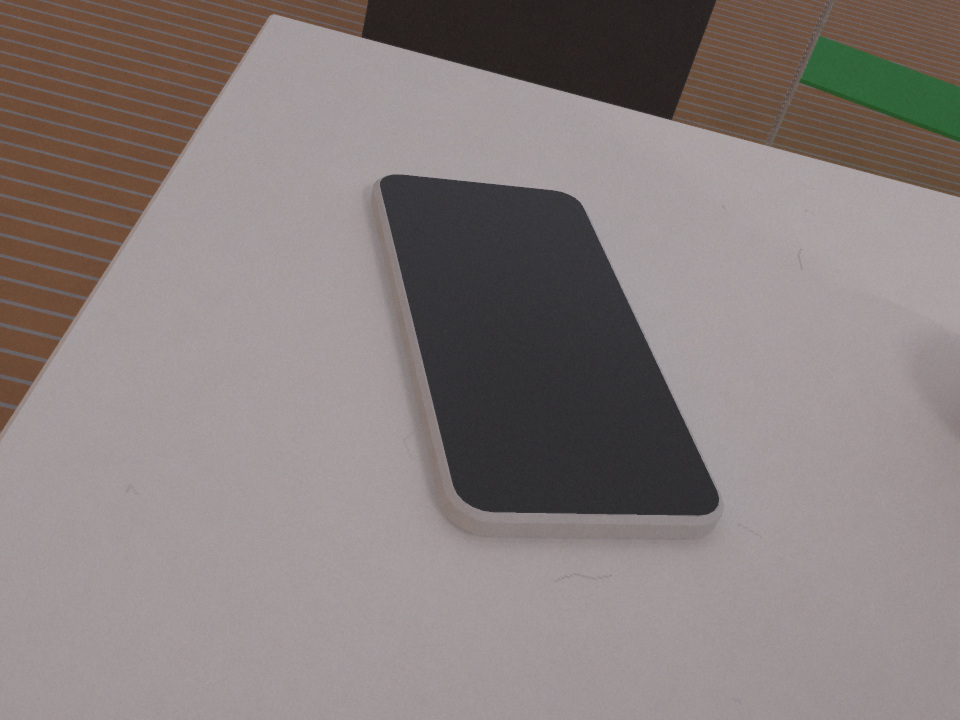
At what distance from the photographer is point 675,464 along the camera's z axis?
0.32m

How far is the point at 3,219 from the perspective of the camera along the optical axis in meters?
1.70

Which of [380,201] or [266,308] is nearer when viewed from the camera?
[266,308]

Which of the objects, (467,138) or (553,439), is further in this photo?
(467,138)

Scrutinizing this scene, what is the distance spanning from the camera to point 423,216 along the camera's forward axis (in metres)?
0.39

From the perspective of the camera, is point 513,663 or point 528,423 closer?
point 513,663

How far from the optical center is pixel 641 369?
1.149 ft

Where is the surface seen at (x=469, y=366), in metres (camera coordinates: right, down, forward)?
(-0.003, 0.002, 0.332)

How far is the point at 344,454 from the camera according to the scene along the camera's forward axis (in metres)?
0.30

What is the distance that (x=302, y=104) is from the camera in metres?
0.45

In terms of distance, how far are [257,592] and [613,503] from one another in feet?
0.31

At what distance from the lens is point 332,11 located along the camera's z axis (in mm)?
2531

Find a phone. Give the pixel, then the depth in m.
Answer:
[534,368], 0.338 m

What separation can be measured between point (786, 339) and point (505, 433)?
0.430 ft

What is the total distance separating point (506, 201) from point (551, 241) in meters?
0.03

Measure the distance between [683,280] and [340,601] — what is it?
0.20m

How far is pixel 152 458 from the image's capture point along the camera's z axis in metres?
0.29

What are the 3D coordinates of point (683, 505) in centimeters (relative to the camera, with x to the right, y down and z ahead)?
(5.3, 3.8, 30.8)
